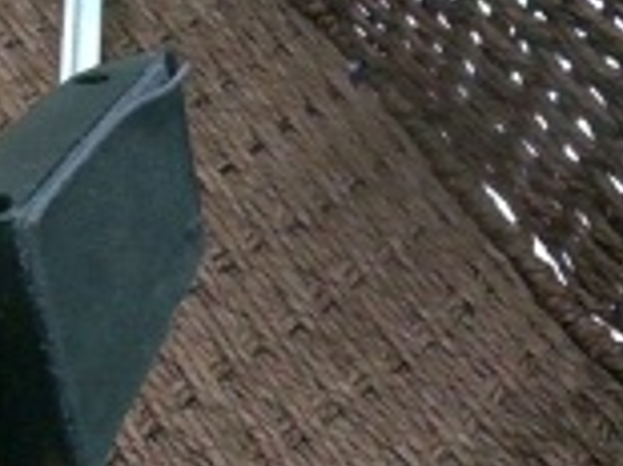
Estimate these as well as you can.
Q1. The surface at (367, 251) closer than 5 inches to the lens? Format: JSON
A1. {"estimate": false}

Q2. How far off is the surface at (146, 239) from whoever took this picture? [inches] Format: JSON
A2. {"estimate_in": 3.9}

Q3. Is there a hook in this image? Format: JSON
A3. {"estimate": false}

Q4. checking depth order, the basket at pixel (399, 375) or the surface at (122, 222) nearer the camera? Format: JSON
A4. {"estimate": "surface at (122, 222)"}

